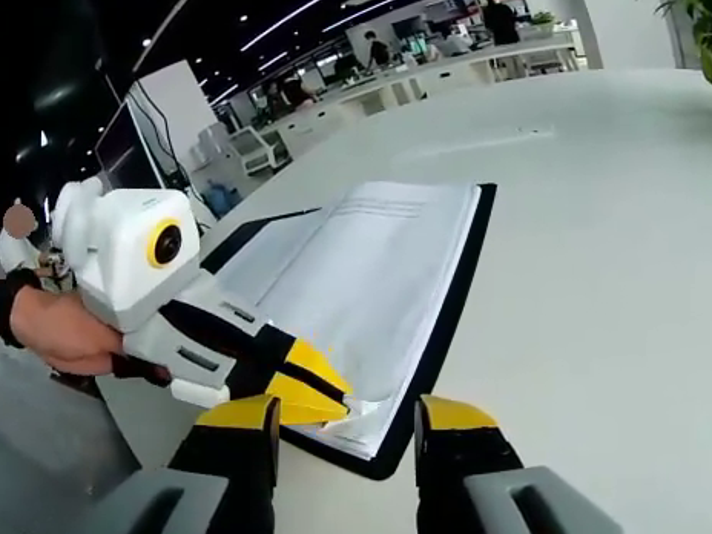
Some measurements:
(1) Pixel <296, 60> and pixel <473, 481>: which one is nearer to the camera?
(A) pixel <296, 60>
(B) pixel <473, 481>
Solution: B
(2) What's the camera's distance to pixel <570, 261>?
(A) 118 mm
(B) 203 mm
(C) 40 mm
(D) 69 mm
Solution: B
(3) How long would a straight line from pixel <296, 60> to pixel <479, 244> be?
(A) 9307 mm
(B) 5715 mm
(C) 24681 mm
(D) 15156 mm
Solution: B
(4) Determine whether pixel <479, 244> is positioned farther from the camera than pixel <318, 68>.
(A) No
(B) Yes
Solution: A
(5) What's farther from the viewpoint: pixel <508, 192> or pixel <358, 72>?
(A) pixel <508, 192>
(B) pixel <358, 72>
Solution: B
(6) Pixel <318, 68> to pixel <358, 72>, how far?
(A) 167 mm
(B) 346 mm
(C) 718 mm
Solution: C
